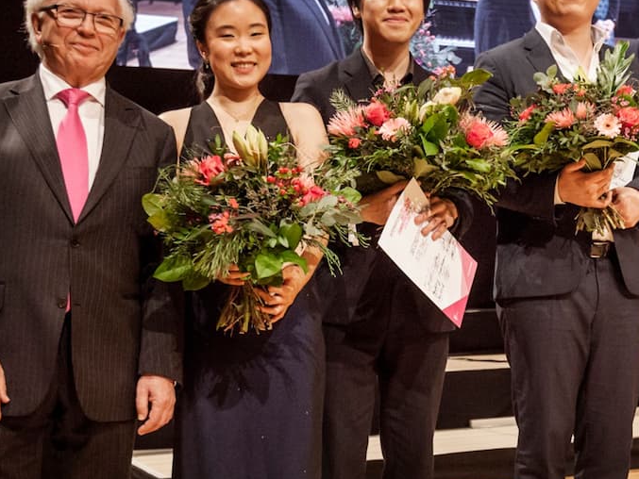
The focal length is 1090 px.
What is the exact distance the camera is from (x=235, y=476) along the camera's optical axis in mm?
2291

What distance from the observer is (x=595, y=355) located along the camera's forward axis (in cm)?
269

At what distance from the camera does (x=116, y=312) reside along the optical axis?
2.35 meters

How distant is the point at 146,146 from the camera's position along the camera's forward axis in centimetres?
243

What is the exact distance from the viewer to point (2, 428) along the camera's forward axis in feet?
7.58

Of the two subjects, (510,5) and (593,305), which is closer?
(593,305)

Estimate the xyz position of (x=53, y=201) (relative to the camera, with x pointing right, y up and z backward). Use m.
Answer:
(-0.54, 0.08, -2.33)

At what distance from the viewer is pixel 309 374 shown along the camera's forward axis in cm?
236

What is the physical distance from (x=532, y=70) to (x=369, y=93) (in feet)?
1.50

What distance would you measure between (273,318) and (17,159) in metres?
0.61

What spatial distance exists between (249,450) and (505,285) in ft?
2.65

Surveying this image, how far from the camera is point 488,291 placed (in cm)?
990

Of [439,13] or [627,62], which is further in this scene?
[439,13]

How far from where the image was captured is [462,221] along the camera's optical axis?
2.59 meters

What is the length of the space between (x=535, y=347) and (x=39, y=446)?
117 cm

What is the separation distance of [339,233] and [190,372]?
1.44 feet

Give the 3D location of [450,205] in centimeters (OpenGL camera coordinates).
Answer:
(30, 8, -247)

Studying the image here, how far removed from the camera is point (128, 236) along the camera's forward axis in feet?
7.83

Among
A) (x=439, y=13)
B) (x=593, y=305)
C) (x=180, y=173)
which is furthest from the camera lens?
(x=439, y=13)

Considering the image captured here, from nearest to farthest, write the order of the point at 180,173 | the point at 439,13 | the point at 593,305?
the point at 180,173 → the point at 593,305 → the point at 439,13

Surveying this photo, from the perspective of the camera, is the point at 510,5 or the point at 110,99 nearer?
the point at 110,99

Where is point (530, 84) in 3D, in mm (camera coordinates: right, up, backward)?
(545, 401, -2803)

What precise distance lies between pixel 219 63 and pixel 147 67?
19.4ft
